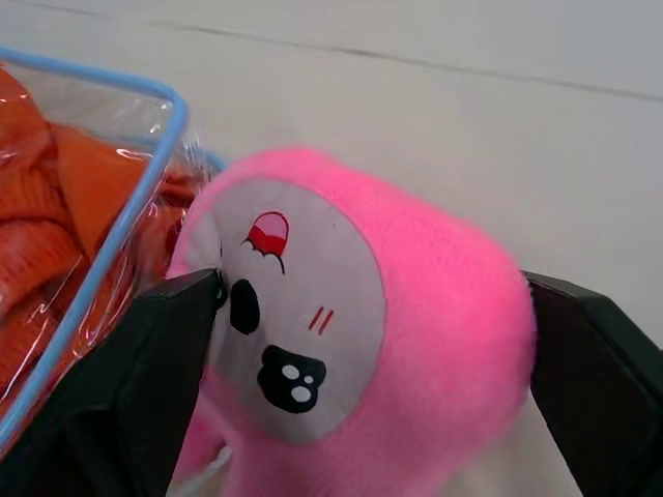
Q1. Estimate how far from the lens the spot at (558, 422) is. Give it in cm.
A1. It's 7.7 centimetres away.

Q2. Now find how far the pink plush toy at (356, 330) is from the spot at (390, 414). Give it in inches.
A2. About 0.6 inches, straight-line.

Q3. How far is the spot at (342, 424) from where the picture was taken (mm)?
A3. The spot at (342, 424) sits about 79 millimetres away.

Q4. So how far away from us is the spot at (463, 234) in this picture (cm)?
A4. 8.3 centimetres.

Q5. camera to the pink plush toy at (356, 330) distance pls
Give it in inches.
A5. Roughly 3.1 inches from the viewpoint.

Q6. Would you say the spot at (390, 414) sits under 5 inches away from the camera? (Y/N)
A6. Y.

